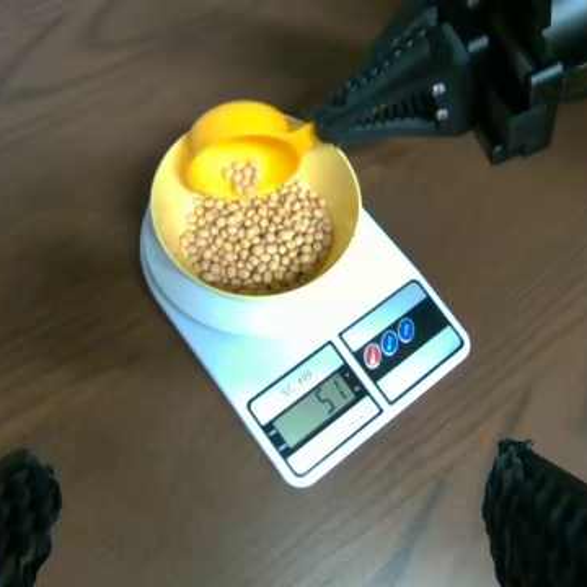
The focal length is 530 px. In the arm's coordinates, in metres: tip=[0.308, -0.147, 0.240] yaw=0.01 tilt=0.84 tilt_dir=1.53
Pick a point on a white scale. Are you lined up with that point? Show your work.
White scale: pixel (323, 357)
Spot straight below the gripper: (252, 500)
Offset right in the image ≈ 0.043 m
Offset up in the image ≈ 0.086 m
Image right, in the arm's axes = (cos(yaw), sin(yaw)) = (cos(0.01), sin(0.01)) = (1.000, 0.010)
Image up, in the arm's axes = (-sin(yaw), cos(yaw)) = (-0.010, 1.000)
Move = offset right * image right + offset up * image up = 0.043 * (1.000, 0.010) + 0.086 * (-0.010, 1.000) = (0.042, 0.086) m
Target = tip + move = (0.308, -0.147) + (0.042, 0.086) = (0.350, -0.061) m
Distance to move = sqrt(0.042^2 + 0.086^2) = 0.096 m
Lined up (within 0.02 m)? 0.096 >= 0.02, so no
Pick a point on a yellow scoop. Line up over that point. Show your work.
Yellow scoop: pixel (243, 131)
Spot straight below the gripper: (252, 500)
Offset right in the image ≈ -0.010 m
Offset up in the image ≈ 0.177 m
Image right, in the arm's axes = (cos(yaw), sin(yaw)) = (cos(0.01), sin(0.01)) = (1.000, 0.010)
Image up, in the arm's axes = (-sin(yaw), cos(yaw)) = (-0.010, 1.000)
Move = offset right * image right + offset up * image up = -0.010 * (1.000, 0.010) + 0.177 * (-0.010, 1.000) = (-0.012, 0.177) m
Target = tip + move = (0.308, -0.147) + (-0.012, 0.177) = (0.296, 0.030) m
Distance to move = sqrt((-0.012)^2 + 0.177^2) = 0.177 m
Lined up to begin with (within 0.02 m)? 0.177 >= 0.02, so no
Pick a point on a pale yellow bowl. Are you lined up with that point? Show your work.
Pale yellow bowl: pixel (326, 172)
Spot straight below the gripper: (252, 500)
Offset right in the image ≈ 0.041 m
Offset up in the image ≈ 0.190 m
Image right, in the arm's axes = (cos(yaw), sin(yaw)) = (cos(0.01), sin(0.01)) = (1.000, 0.010)
Image up, in the arm's axes = (-sin(yaw), cos(yaw)) = (-0.010, 1.000)
Move = offset right * image right + offset up * image up = 0.041 * (1.000, 0.010) + 0.190 * (-0.010, 1.000) = (0.039, 0.190) m
Target = tip + move = (0.308, -0.147) + (0.039, 0.190) = (0.347, 0.043) m
Distance to move = sqrt(0.039^2 + 0.190^2) = 0.194 m
Lined up (within 0.02 m)? 0.194 >= 0.02, so no
